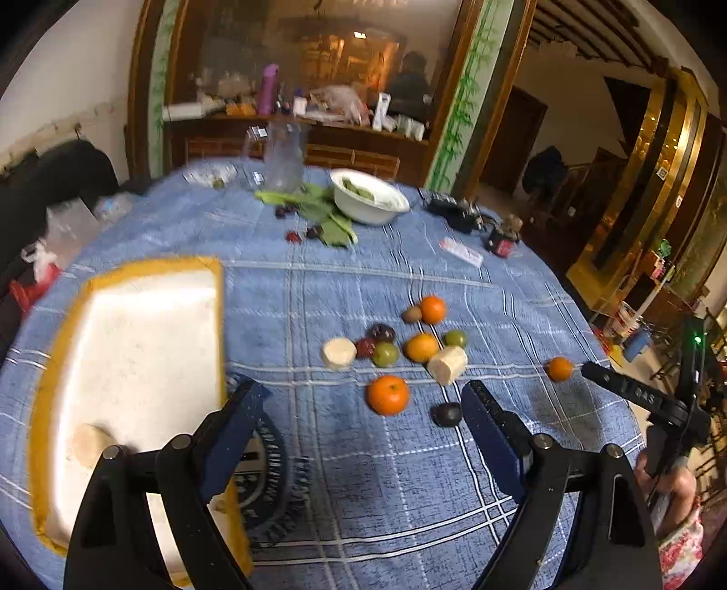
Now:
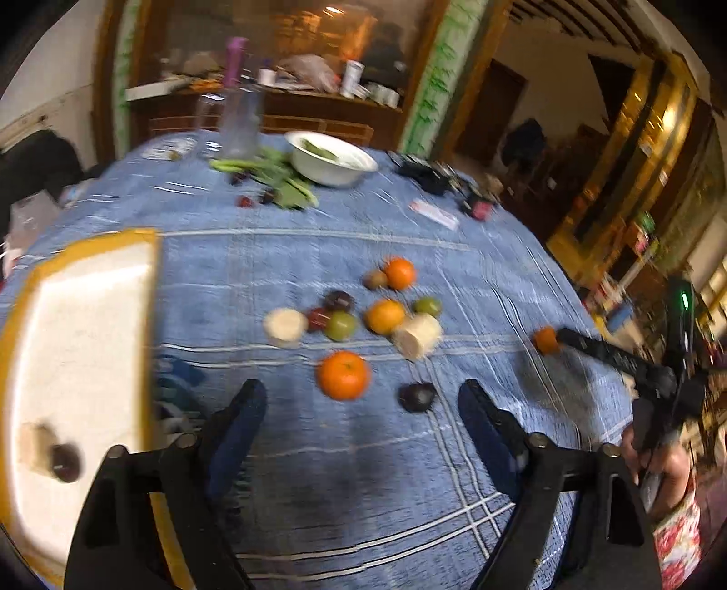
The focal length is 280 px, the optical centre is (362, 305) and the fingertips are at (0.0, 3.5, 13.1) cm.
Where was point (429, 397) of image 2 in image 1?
[456, 414]
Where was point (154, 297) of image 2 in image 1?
[220, 321]
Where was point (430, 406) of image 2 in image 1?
[457, 422]
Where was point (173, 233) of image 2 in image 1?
[231, 263]
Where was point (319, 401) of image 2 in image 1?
[367, 416]
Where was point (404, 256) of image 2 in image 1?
[435, 293]
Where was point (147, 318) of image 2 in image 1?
[215, 339]
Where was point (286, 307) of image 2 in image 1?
[336, 336]
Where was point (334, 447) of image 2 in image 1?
[379, 453]
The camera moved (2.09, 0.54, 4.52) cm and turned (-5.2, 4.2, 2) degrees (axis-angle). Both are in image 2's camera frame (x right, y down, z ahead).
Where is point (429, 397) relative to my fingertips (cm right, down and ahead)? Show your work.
Same point in image 1: (456, 414)
Lens distortion: too large to triangulate
Depth by eye ≈ 19.7 cm
Right of the camera ≈ 5.0 cm
Down from the camera ≈ 6.8 cm
Offset = (right, down, depth) - fingertips = (5.0, 6.8, 19.7) - (0.0, 3.5, 13.1) = (5.0, 3.3, 6.6) cm
Is that point where the fingertips would close? no
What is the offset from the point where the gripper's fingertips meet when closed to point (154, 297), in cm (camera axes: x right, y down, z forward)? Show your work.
Same point in image 1: (220, 321)
Lens distortion: too large to triangulate
Depth by eye ≈ 18.4 cm
Right of the camera ≈ -17.1 cm
Down from the camera ≈ -0.6 cm
Offset = (right, down, depth) - fingertips = (-17.1, -0.6, 18.4) - (0.0, 3.5, 13.1) = (-17.1, -4.1, 5.3) cm
Is that point where the fingertips would close? no
